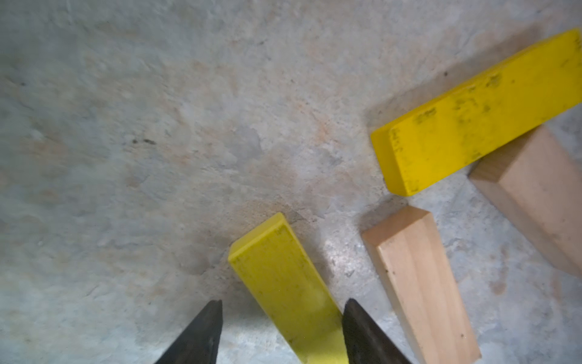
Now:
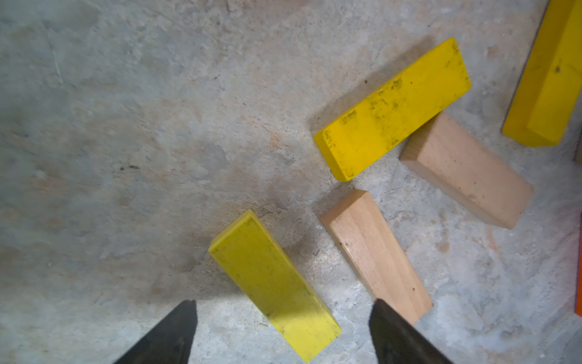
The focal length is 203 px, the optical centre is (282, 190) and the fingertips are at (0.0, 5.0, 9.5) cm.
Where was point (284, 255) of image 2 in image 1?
[318, 275]
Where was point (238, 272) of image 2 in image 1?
[261, 289]
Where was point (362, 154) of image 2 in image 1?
[433, 165]
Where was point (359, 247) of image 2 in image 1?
[408, 278]
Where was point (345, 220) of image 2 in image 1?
[397, 244]
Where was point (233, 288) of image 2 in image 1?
[248, 300]
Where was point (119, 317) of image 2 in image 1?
[114, 314]
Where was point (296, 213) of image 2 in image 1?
[333, 224]
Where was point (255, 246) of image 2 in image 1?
[286, 260]
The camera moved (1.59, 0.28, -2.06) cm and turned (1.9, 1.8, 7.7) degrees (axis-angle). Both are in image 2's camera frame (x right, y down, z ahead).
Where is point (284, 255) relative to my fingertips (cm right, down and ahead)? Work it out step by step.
Same point in image 1: (318, 275)
Lens distortion: small
With the camera's turn undone = (318, 275) rotated by (-1.9, -1.8, -7.7) degrees = (324, 277)
Shift in x = 324 - 284 = 40 px
Pixels from centre = 324 - 282 = 42 px
Depth = (focal length · move right - pixels from centre · move ahead) / shift = (203 · 1.59 - 42 · (-2.06)) / 40 = (322.77 - (-86.52)) / 40 = 409.29 / 40 = 10.2 cm
Right of the camera ≈ 0.1 cm
Down from the camera ≈ 3.0 cm
From the fingertips = (right, down, depth) - fingertips = (0.1, 3.0, 10.2) - (0.0, 5.0, 9.5) = (0.1, -2.0, 0.7) cm
If I closed now, would that point be between the fingertips? no
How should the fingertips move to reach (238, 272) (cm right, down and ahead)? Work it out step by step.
Same point in image 1: (261, 289)
Lens distortion: small
With the camera's turn undone = (261, 289) rotated by (-1.9, -1.8, -7.7) degrees = (268, 300)
Shift in x = 268 - 238 = 30 px
Pixels from centre = 268 - 282 = -14 px
Depth = (focal length · move right - pixels from centre · move ahead) / shift = (203 · 1.59 - (-14) · (-2.06)) / 30 = (322.77 - 28.84) / 30 = 293.93 / 30 = 9.8 cm
Right of the camera ≈ -2.1 cm
Down from the camera ≈ 3.7 cm
From the fingertips = (right, down, depth) - fingertips = (-2.1, 3.7, 9.8) - (0.0, 5.0, 9.5) = (-2.1, -1.3, 0.3) cm
If I closed now, would that point be between the fingertips? maybe
